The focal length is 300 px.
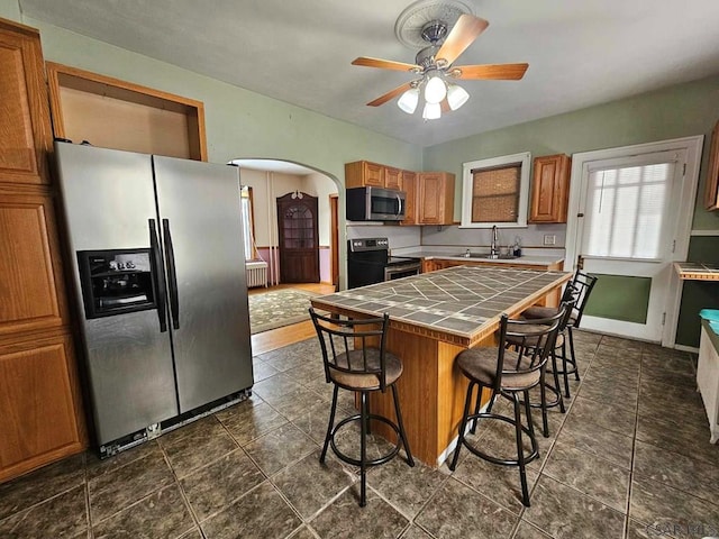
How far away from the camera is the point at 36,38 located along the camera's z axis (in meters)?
1.58

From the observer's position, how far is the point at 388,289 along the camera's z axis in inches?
85.0

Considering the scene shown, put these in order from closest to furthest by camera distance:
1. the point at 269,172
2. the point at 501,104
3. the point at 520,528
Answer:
the point at 520,528
the point at 501,104
the point at 269,172

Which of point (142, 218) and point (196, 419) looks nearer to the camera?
point (142, 218)

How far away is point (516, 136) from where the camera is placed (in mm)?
4195

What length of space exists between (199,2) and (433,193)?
3.74 meters

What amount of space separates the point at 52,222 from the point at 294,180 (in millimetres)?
6393

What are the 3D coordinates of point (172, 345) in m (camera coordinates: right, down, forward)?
(-1.25, 0.51, 1.99)

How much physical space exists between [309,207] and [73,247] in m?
6.00

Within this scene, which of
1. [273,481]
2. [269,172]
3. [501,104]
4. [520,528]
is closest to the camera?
[520,528]

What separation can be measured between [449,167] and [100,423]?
5.11 meters

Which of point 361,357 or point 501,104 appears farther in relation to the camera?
point 501,104

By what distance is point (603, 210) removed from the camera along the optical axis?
3613mm

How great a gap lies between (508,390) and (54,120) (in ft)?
10.1

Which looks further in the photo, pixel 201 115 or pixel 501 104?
pixel 501 104

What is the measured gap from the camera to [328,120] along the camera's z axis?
3773mm

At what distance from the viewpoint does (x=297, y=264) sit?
7.62m

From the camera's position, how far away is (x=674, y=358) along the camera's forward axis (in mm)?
3008

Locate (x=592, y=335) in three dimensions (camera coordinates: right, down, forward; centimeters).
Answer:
(289, 81, 370)

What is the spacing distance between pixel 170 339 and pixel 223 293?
441mm

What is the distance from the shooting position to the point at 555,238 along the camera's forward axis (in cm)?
404

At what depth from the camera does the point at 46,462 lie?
1.72 meters

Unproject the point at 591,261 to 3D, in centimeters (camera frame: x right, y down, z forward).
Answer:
(291, -11, 375)
